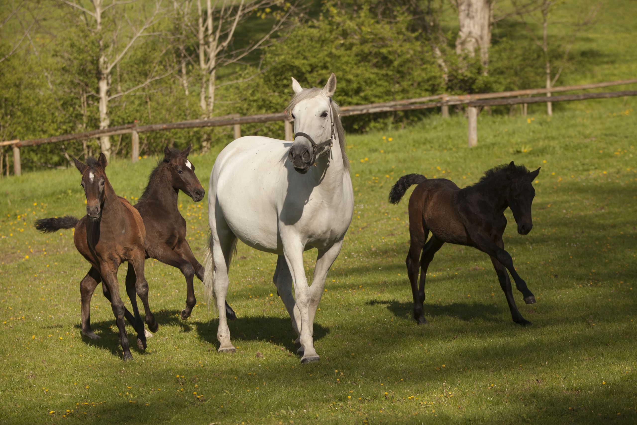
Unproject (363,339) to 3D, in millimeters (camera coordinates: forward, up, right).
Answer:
(14227, -1555, 555)

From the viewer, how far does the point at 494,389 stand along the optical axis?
10523mm

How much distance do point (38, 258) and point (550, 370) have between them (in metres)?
16.3

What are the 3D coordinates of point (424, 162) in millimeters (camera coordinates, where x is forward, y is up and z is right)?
(35781, 1523, 3272)

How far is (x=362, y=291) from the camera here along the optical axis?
60.8 ft

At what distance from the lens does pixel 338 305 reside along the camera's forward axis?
17281 millimetres

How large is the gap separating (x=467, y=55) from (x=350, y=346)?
34743mm

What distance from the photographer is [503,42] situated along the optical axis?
58625 mm

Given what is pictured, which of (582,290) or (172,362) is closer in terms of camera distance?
(172,362)

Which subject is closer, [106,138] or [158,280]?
[158,280]

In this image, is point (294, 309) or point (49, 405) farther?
point (294, 309)

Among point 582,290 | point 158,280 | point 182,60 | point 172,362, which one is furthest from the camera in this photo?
point 182,60

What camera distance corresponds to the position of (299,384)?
11414mm

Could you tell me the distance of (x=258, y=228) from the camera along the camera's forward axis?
1345 cm

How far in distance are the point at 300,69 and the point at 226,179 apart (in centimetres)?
3379

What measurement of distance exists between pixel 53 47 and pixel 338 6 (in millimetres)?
18129

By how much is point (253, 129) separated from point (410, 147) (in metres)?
12.6

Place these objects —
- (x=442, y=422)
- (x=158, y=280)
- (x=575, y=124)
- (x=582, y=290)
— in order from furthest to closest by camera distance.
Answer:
1. (x=575, y=124)
2. (x=158, y=280)
3. (x=582, y=290)
4. (x=442, y=422)

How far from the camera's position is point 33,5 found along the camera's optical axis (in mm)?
66687

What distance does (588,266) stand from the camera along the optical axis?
19.4 metres

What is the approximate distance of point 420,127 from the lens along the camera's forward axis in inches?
1722

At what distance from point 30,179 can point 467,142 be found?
14.7 m

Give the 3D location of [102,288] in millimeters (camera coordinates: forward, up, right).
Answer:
(20937, -1366, -3895)
